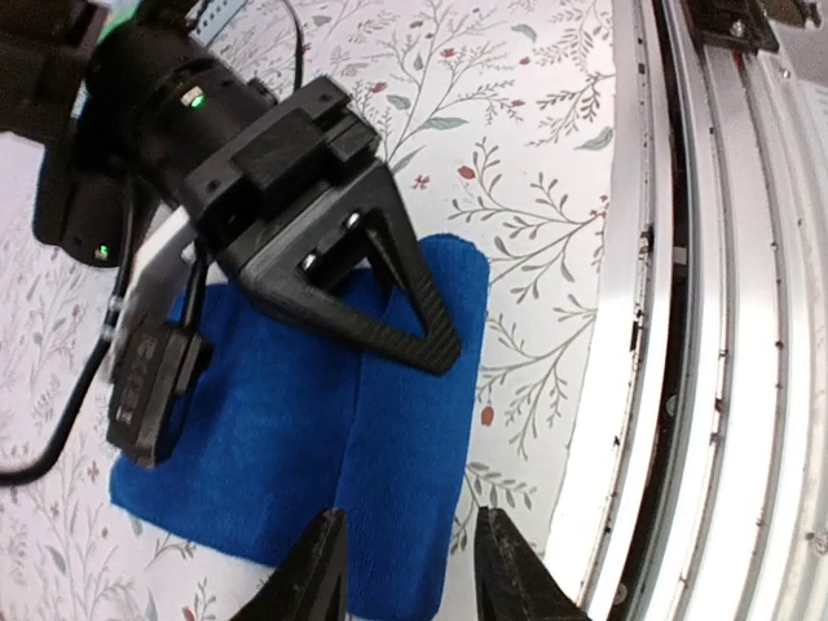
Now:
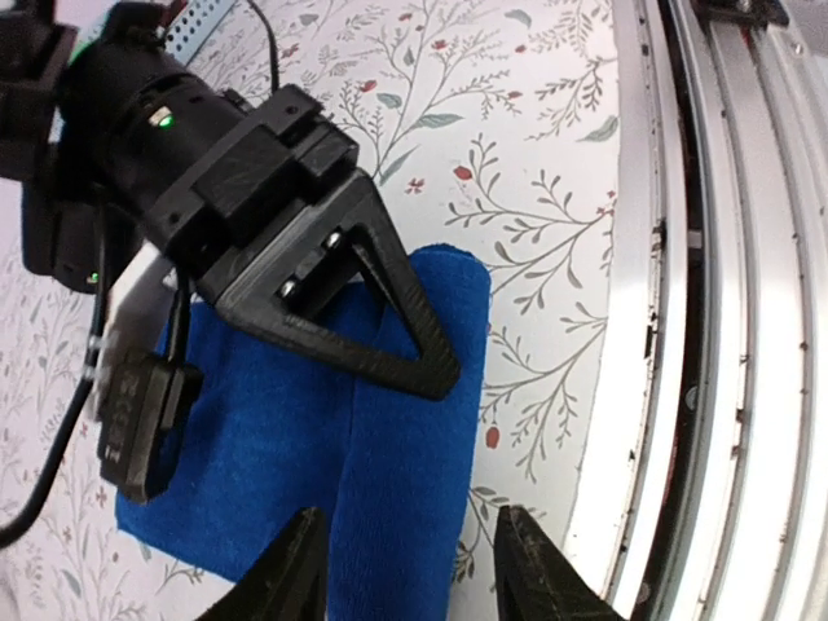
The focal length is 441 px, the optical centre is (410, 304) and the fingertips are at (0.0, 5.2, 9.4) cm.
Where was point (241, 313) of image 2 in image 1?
[265, 282]
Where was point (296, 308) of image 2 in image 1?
[315, 281]
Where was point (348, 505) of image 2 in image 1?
[353, 471]
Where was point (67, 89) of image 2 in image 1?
[98, 63]
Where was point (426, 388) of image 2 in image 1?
[429, 364]
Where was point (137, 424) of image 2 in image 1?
[152, 386]
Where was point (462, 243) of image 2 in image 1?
[465, 235]
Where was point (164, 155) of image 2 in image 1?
[194, 133]
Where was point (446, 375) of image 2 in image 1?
[448, 353]
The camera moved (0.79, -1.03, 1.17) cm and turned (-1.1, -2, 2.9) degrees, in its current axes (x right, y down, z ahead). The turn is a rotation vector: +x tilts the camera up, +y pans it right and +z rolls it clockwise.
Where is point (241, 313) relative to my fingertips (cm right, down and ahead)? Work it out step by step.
Match in image 1: (265, 282)
Lens distortion: small
Without the rotation = (265, 282) rotated by (1.1, 2, -2.9) degrees = (281, 281)
Shift in x = 281 - 241 = 40 px
Pixels from centre = 281 - 410 = -129 px
Depth = (focal length * move right - pixels from centre * move ahead) / shift = (441 * 0.79 - (-129) * 1.17) / 40 = (348.39 - (-150.93)) / 40 = 499.32 / 40 = 12.5 cm
Right of the camera ~ -5.0 cm
Down from the camera ~ 0.3 cm
From the fingertips = (right, down, depth) - fingertips = (-5.0, 0.3, 12.5) - (0.0, 5.2, 9.4) = (-5.0, -4.9, 3.1) cm
Between the fingers? no
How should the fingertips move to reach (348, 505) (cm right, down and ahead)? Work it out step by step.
Match in image 1: (353, 471)
Lens distortion: too large to triangulate
Depth ~ 13.7 cm
Right of the camera ~ -2.1 cm
Down from the camera ~ 6.8 cm
From the fingertips = (right, down, depth) - fingertips = (-2.1, 6.8, 13.7) - (0.0, 5.2, 9.4) = (-2.1, 1.6, 4.3) cm
Between the fingers? no
